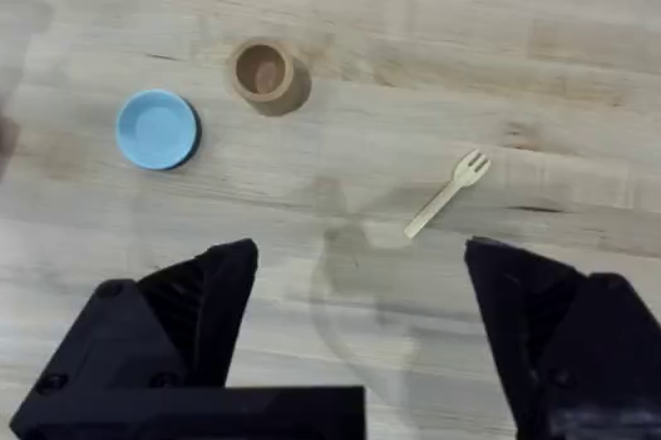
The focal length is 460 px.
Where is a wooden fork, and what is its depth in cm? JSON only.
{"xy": [473, 164], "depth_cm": 45.7}
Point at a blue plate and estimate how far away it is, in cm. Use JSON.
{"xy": [156, 127], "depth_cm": 45.6}
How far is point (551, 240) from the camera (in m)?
0.462
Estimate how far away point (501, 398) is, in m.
0.465
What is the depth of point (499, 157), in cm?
46.1
